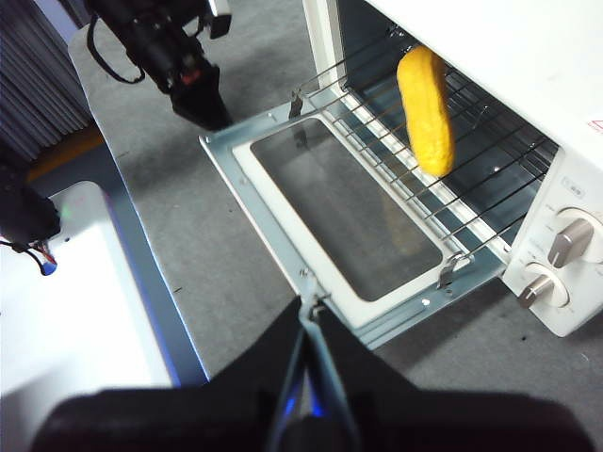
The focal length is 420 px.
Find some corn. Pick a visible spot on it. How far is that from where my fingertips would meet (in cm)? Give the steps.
Where the fingertips would meet: pixel (308, 306), depth ≈ 13.4 cm
Corn: pixel (421, 84), depth ≈ 36.5 cm
Forward = object depth − fingertip depth = 36.5 − 13.4 = 23.1 cm
Right of the fingertips ≈ 9.6 cm
Down from the fingertips ≈ -14.6 cm
Total distance = √(forward² + right² + down²) = √(23.1² + 9.6² + (-14.6)²) = 29.0 cm
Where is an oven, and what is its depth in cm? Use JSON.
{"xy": [375, 237], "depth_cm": 43.9}
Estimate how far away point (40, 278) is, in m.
0.49
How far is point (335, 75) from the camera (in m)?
0.47
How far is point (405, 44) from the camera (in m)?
0.48
